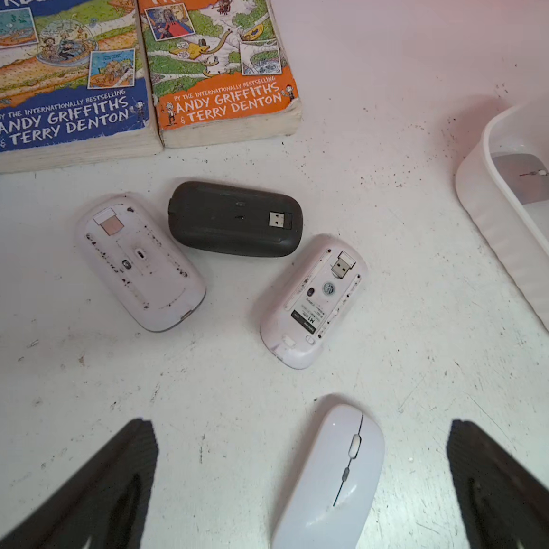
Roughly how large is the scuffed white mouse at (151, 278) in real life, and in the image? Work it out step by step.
Physical size ≈ 11.3 cm
Edge pixels: (93, 207), (184, 318)
Size in pixels = sqrt((184 - 93)^2 + (318 - 207)^2) = 144 px
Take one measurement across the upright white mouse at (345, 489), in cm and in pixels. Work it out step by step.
Physical size ≈ 5.7 cm
Edge pixels: (300, 472), (373, 501)
Size in pixels = sqrt((373 - 300)^2 + (501 - 472)^2) = 79 px
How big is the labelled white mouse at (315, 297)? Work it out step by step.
Physical size ≈ 10.7 cm
Edge pixels: (277, 357), (349, 246)
Size in pixels = sqrt((349 - 277)^2 + (357 - 246)^2) = 132 px
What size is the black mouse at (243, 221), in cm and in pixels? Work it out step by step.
Physical size ≈ 11.1 cm
Edge pixels: (168, 210), (302, 231)
Size in pixels = sqrt((302 - 168)^2 + (231 - 210)^2) = 136 px
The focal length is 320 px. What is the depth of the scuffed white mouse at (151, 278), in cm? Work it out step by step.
Distance = focal length * physical size / size in pixels = 320 * 11.3 / 144 = 25.1 cm
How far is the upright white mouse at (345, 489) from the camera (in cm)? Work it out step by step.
Distance = focal length * physical size / size in pixels = 320 * 5.7 / 79 = 23.1 cm
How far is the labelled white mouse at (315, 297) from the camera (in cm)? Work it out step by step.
Distance = focal length * physical size / size in pixels = 320 * 10.7 / 132 = 25.9 cm
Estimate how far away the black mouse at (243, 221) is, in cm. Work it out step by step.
Distance = focal length * physical size / size in pixels = 320 * 11.1 / 136 = 26.1 cm
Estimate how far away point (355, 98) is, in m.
0.367
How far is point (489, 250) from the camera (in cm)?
34.4
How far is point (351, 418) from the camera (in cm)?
24.8
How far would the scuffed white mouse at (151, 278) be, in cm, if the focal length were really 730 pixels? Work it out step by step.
Distance = focal length * physical size / size in pixels = 730 * 11.3 / 144 = 57.3 cm
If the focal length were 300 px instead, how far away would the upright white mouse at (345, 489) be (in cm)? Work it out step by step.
Distance = focal length * physical size / size in pixels = 300 * 5.7 / 79 = 21.6 cm
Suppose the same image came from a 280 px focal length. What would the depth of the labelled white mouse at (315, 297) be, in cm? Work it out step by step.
Distance = focal length * physical size / size in pixels = 280 * 10.7 / 132 = 22.7 cm
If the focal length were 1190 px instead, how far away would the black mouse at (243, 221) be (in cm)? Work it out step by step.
Distance = focal length * physical size / size in pixels = 1190 * 11.1 / 136 = 97.1 cm
